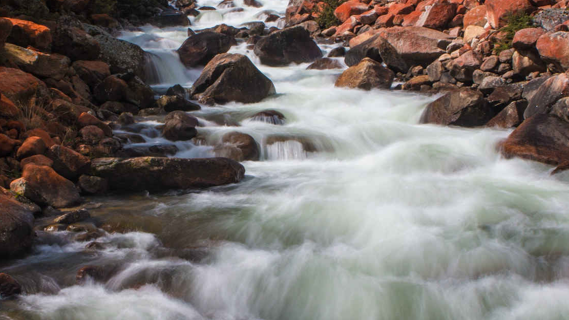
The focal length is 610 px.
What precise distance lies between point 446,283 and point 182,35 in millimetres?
16296

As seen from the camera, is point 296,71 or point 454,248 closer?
point 454,248

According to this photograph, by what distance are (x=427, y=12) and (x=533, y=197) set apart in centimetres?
999

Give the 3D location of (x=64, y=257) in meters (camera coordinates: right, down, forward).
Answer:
(-2.53, 1.12, 6.77)

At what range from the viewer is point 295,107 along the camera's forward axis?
47.8ft

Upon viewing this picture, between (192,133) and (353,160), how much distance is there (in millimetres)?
3092

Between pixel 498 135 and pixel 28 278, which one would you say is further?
pixel 498 135

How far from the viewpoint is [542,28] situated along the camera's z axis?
48.4ft

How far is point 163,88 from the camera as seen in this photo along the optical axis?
51.1 ft

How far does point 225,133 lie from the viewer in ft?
38.7

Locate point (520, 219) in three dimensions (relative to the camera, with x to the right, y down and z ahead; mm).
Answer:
(3055, 785, 8455)

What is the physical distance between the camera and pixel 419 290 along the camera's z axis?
6595 millimetres

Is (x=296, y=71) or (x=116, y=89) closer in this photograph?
(x=116, y=89)

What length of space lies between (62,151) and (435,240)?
5.46 m

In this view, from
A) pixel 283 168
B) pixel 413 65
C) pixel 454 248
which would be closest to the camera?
pixel 454 248

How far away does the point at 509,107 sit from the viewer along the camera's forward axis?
41.9 ft

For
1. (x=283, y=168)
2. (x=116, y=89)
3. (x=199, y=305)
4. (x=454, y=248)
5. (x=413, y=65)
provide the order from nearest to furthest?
1. (x=199, y=305)
2. (x=454, y=248)
3. (x=283, y=168)
4. (x=116, y=89)
5. (x=413, y=65)

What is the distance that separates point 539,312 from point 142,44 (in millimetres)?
15110

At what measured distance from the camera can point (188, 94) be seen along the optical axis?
15.0 m

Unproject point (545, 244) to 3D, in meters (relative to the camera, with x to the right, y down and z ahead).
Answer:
(3.05, 1.01, 7.63)

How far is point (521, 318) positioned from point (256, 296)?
2.57 m

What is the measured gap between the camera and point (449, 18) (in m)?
18.0

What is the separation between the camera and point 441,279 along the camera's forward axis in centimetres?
684
